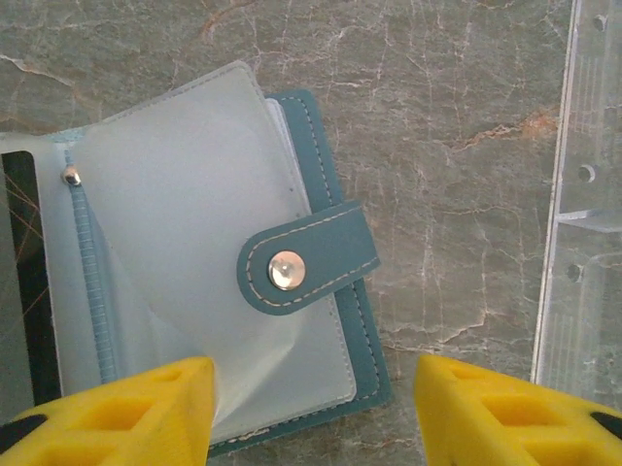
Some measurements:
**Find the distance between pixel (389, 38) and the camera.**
5.4 inches from the camera.

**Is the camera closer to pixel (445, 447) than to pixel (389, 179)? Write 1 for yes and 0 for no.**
1

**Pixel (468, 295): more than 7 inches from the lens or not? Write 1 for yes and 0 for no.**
0

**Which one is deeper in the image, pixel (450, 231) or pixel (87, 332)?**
Pixel (450, 231).

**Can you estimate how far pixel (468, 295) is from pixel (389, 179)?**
~1.9 inches

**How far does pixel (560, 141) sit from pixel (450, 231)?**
The distance is about 2.2 inches.

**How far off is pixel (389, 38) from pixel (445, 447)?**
Approximately 5.1 inches.

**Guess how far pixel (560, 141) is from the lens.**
5.5 inches from the camera.

